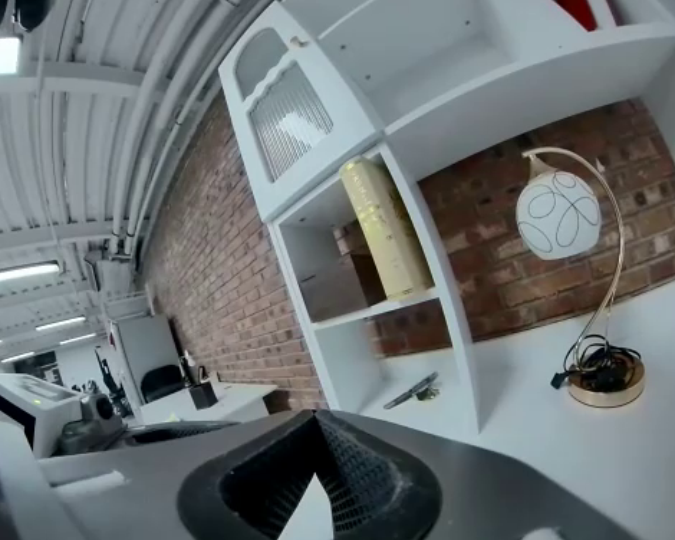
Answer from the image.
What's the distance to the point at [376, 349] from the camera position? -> Depth: 68.8cm.
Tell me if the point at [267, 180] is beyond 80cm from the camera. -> no
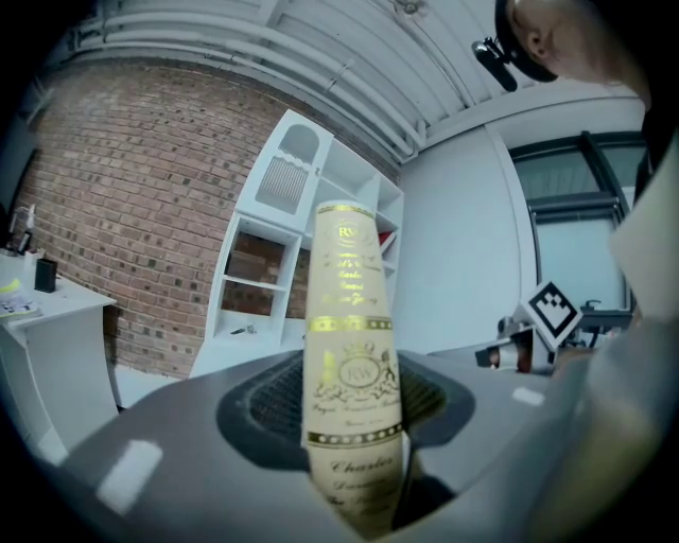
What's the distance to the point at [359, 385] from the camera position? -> Depth: 7.2cm.
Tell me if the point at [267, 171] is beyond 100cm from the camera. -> no
